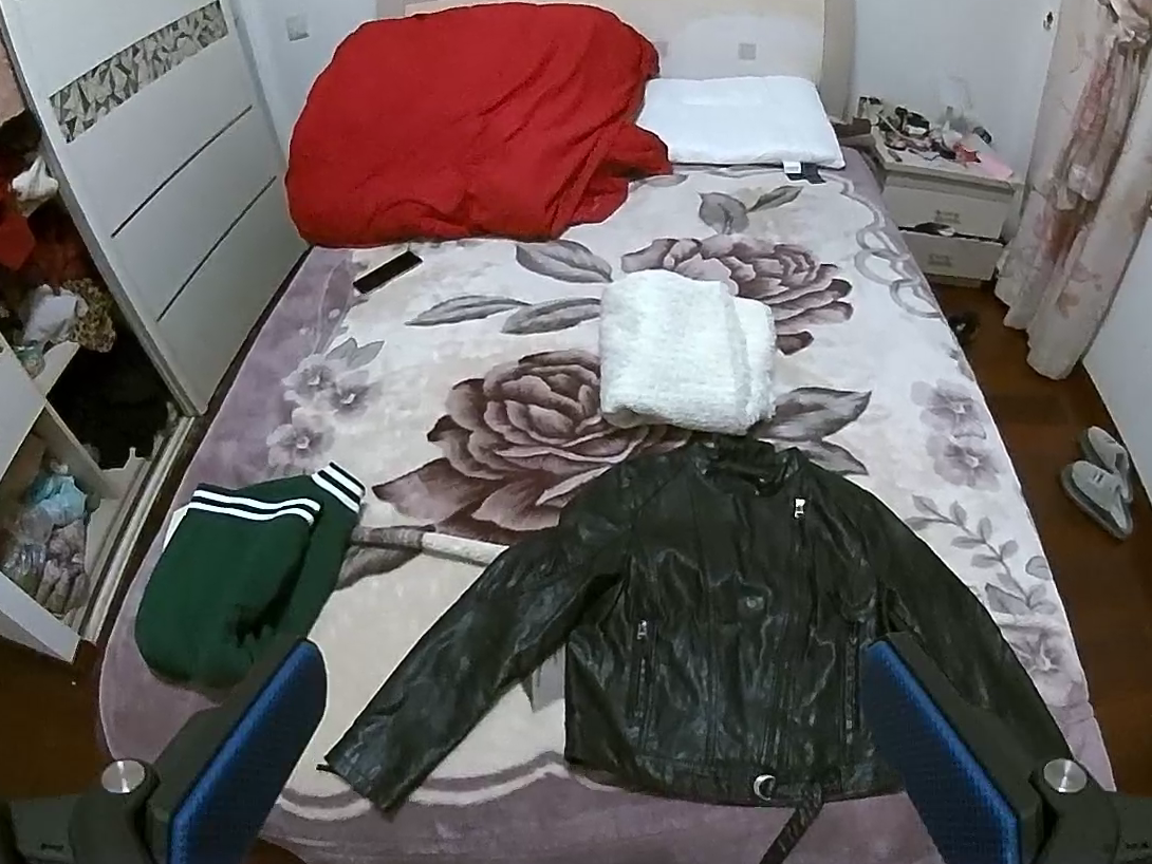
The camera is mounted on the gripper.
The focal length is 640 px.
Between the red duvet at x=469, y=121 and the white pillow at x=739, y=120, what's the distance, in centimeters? 72.7 cm
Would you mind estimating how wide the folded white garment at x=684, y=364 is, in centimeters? 27.8 cm
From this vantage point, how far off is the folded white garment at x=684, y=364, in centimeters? 94.7 cm
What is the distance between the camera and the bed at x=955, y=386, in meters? 1.049 m
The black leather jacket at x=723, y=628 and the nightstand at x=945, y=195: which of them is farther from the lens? the nightstand
